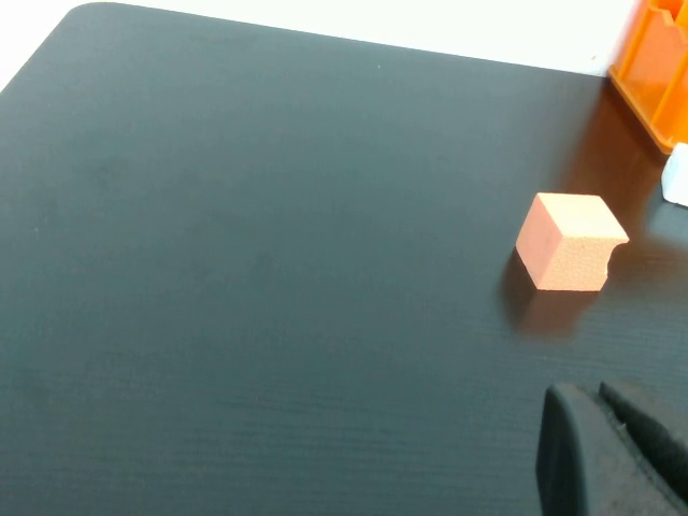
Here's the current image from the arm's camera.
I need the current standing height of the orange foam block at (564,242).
About 37 millimetres.
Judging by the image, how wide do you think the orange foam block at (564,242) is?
About 53 millimetres.
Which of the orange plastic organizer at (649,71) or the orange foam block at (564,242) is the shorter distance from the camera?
The orange foam block.
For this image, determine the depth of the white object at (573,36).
About 558 millimetres.
